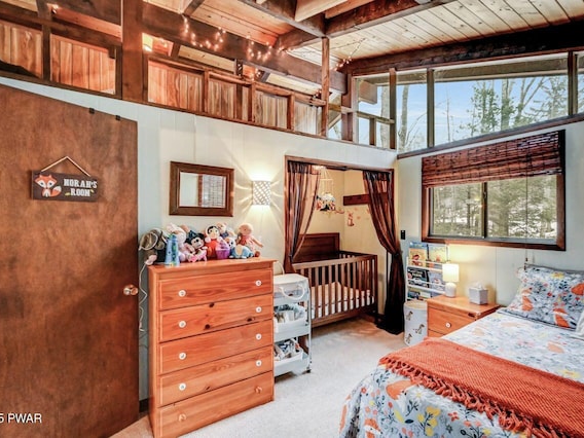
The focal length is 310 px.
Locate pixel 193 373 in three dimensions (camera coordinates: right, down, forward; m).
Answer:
(-0.70, 1.11, 2.21)

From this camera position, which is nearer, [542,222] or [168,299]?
[168,299]

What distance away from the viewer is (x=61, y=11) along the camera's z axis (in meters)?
3.12

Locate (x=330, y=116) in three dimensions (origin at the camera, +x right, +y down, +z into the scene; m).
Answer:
(0.60, -1.59, 4.80)

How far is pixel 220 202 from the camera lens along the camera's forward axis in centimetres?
289

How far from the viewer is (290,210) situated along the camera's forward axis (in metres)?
3.36

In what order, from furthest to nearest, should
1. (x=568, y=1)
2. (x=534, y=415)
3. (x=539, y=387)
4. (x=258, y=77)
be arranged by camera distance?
1. (x=258, y=77)
2. (x=568, y=1)
3. (x=539, y=387)
4. (x=534, y=415)

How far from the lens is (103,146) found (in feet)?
7.10

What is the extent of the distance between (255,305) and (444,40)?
12.1 feet

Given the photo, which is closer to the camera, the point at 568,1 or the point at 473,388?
the point at 473,388

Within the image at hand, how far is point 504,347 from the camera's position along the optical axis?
6.99 feet

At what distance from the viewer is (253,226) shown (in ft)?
10.2

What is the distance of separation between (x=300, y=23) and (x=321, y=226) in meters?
3.11

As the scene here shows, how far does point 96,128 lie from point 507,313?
3.75 meters

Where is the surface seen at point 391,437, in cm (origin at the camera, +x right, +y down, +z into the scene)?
(50, 110, 155)

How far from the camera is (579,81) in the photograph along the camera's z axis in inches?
116

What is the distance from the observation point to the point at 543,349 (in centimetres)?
210

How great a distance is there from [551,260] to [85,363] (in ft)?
13.4

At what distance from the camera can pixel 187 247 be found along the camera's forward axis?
248cm

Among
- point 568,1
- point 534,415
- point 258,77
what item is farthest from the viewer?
point 258,77

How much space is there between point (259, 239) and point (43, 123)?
1880 mm

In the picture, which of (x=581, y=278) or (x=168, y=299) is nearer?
(x=168, y=299)

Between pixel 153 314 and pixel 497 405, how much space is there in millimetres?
2022
